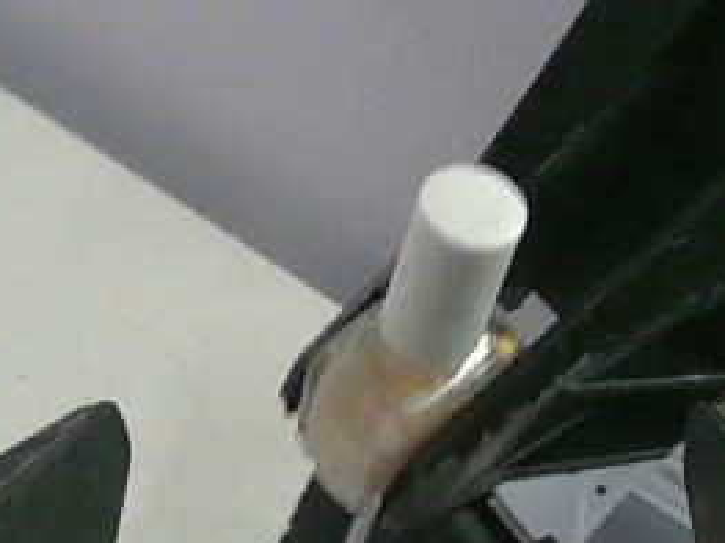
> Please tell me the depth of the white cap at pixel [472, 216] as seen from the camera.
It's about 15.3 cm away.
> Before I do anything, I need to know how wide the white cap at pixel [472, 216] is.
The white cap at pixel [472, 216]: about 1.5 cm.
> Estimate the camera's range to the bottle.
17.4 cm or so.
